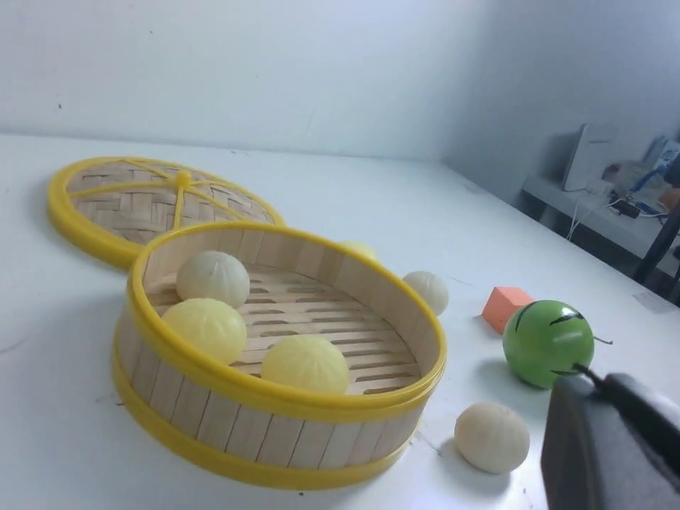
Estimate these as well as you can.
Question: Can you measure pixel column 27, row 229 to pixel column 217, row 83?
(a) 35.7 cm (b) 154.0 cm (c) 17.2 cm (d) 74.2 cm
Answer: (a) 35.7 cm

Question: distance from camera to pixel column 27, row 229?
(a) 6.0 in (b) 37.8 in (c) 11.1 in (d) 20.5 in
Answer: (d) 20.5 in

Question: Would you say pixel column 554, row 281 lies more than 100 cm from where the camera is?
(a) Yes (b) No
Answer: (b) No

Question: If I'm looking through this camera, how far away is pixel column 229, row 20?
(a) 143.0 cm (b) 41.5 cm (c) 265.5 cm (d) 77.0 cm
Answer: (d) 77.0 cm

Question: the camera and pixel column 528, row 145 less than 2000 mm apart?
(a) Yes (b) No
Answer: (a) Yes

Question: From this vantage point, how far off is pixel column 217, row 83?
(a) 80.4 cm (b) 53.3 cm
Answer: (a) 80.4 cm

